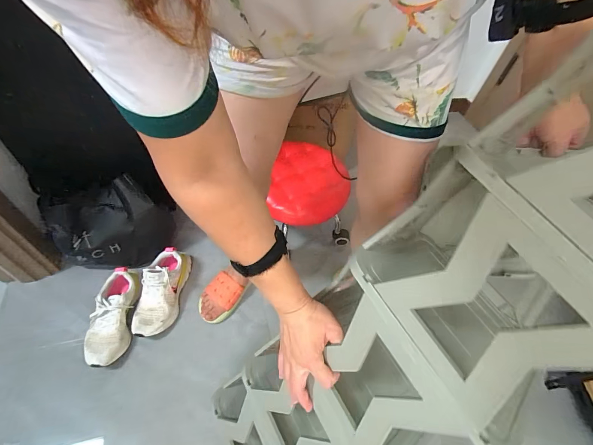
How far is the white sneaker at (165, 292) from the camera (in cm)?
85.9
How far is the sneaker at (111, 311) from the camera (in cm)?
80.1
